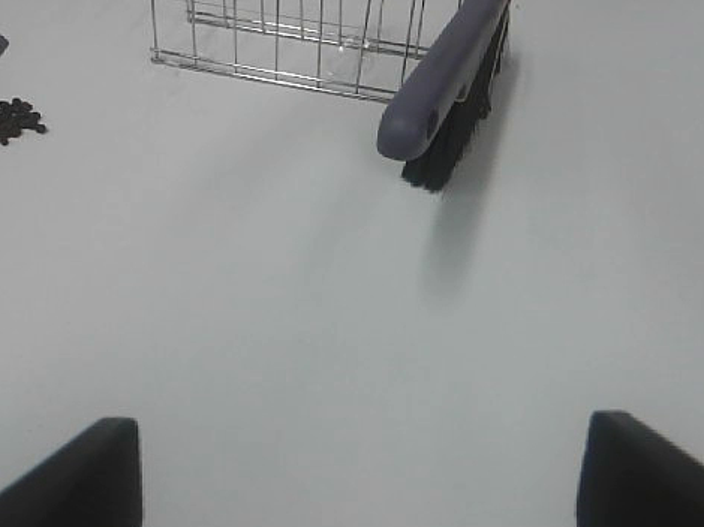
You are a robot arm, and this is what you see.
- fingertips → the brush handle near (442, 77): 35.4 centimeters
